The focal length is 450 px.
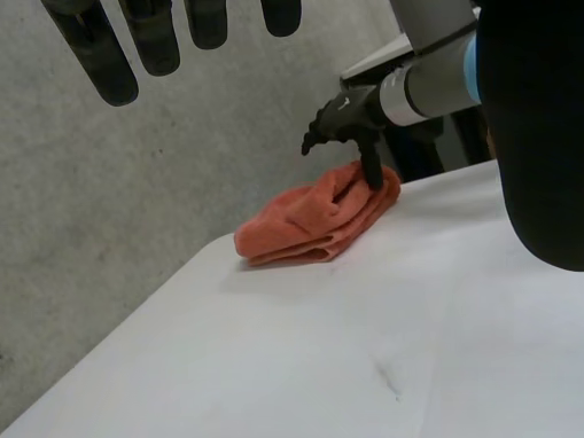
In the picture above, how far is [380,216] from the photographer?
0.628 m

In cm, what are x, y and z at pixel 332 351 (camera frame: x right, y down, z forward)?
(3.6, 11.8, 40.4)

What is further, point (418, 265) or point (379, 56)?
point (379, 56)

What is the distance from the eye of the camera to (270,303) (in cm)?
54.4

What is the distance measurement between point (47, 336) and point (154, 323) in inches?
5.80

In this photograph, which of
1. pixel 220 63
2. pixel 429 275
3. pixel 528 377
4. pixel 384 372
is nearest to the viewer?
pixel 528 377

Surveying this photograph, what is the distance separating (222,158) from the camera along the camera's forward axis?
1.033 meters

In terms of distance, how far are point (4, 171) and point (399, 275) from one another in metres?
0.563

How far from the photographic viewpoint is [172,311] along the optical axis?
2.210ft

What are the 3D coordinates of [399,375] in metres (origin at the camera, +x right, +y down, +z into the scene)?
(0.081, 0.118, 0.342)

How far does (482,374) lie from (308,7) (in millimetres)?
1545

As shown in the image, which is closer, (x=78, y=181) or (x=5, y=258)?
(x=5, y=258)

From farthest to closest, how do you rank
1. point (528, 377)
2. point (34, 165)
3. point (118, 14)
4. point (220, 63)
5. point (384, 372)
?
point (220, 63)
point (118, 14)
point (34, 165)
point (384, 372)
point (528, 377)

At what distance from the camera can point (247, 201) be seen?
42.39 inches

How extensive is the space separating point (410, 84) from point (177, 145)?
576mm

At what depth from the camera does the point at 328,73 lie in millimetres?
1610

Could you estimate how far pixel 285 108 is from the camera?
1308 mm

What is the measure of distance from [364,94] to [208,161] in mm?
508

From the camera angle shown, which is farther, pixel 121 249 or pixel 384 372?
pixel 121 249

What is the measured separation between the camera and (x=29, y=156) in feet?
2.202

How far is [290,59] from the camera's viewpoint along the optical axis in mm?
1397

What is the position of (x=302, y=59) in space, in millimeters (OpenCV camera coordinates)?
(34, -526, 1463)

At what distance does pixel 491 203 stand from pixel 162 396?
419mm
